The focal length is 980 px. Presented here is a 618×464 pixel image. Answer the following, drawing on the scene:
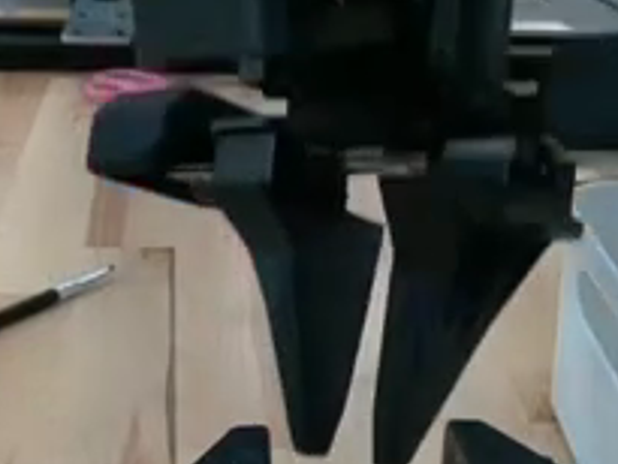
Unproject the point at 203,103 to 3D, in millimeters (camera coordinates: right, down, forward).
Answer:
(-31, -37, 287)

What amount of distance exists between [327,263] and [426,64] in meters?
0.07

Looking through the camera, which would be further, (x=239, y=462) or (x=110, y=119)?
(x=110, y=119)

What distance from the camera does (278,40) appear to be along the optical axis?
211 mm

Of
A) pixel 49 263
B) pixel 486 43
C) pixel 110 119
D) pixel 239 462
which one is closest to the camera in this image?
pixel 239 462

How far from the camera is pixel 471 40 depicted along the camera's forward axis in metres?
0.23

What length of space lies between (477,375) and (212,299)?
4.61 inches

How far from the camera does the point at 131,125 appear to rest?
0.944 feet

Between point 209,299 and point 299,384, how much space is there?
17.2cm

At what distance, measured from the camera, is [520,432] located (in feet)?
1.16

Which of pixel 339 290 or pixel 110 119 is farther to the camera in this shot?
pixel 110 119

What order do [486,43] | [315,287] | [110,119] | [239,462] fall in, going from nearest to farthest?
1. [239,462]
2. [486,43]
3. [315,287]
4. [110,119]

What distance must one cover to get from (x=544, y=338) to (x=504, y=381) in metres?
0.04

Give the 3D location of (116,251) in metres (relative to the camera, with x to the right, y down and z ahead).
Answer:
(-0.091, 0.010, 0.456)

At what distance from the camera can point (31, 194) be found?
1.673 ft

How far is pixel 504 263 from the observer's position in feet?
0.81

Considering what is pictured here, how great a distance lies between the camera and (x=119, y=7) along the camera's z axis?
2.567ft

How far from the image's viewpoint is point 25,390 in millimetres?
354

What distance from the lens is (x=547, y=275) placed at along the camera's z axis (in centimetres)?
46.4

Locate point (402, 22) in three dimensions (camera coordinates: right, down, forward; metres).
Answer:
(0.020, -0.046, 0.220)

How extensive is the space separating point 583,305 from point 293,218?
0.12 metres

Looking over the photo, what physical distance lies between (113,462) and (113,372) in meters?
0.05

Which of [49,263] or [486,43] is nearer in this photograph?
[486,43]
